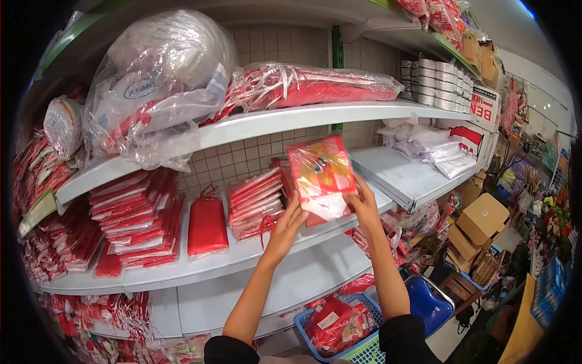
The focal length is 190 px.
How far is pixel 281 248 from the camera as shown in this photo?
330mm

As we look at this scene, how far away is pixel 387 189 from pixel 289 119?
0.46 m

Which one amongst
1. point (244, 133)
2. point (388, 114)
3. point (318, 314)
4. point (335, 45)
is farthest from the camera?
point (318, 314)

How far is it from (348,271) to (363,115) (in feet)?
2.10

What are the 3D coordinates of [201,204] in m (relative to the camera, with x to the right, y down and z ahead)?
(-0.304, 0.066, 0.529)

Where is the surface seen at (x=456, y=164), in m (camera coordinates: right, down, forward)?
(0.769, -0.091, 0.662)

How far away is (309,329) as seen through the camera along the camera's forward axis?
68.9 cm

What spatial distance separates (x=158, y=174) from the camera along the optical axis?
398 millimetres

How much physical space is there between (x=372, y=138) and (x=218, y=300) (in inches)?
41.75

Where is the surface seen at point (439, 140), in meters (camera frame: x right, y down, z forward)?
(0.803, -0.243, 0.819)

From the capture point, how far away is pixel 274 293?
2.117 feet

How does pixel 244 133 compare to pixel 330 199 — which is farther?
pixel 330 199

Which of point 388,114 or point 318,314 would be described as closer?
point 388,114

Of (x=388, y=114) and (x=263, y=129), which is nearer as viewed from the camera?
(x=263, y=129)

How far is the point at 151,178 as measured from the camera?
34.5 centimetres

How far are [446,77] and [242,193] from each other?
0.87 metres

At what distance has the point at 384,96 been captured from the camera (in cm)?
45.2

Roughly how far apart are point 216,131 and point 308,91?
0.18m

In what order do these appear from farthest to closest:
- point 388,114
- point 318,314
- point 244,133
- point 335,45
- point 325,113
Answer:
point 318,314 → point 335,45 → point 388,114 → point 325,113 → point 244,133

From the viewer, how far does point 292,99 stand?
0.31m

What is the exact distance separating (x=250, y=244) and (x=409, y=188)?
0.53m

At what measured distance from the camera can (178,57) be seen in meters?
0.14

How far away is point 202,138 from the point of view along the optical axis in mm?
237
